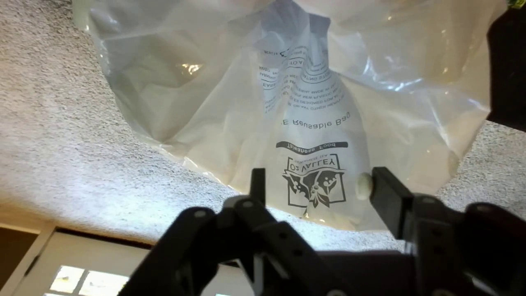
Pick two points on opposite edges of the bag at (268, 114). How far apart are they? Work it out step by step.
Actual span: about 22.6 cm
Edge pixels: (123, 114), (486, 114)
Span in pixels = 486 - 123 = 363 px
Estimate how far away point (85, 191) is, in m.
1.84
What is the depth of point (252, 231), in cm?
10.2
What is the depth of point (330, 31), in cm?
16.5
